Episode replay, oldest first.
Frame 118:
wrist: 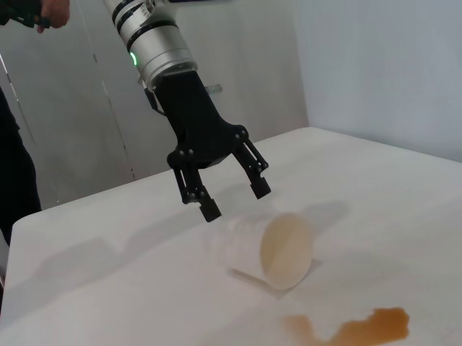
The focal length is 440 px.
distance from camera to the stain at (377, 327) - 336 mm
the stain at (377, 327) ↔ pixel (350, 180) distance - 298 mm
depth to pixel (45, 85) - 1574 mm
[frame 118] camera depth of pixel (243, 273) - 443 mm
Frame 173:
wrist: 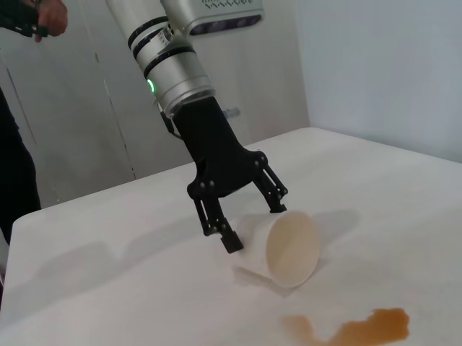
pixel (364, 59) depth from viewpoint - 702 mm
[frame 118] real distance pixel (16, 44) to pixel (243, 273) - 1415 mm
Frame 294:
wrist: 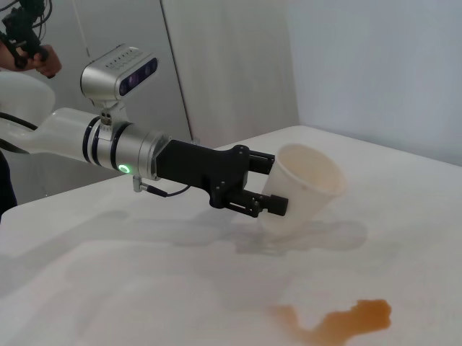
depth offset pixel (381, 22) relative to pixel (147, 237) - 93 mm
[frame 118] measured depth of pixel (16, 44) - 1507 mm
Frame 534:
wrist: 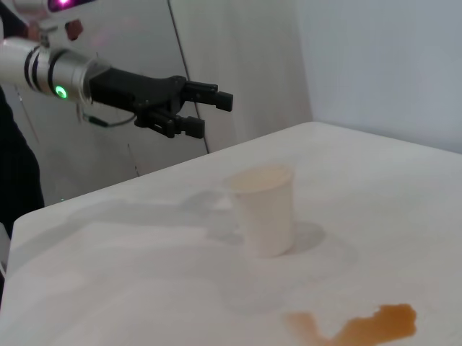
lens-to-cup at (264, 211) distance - 418 mm
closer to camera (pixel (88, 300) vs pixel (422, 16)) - Pixel (88, 300)
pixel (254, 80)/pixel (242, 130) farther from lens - Pixel (242, 130)
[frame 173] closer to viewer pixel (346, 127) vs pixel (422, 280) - Pixel (422, 280)
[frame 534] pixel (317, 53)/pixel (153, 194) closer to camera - Pixel (153, 194)
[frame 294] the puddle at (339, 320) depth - 346 mm
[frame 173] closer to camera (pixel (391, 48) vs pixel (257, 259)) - Pixel (257, 259)
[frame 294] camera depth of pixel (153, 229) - 559 mm
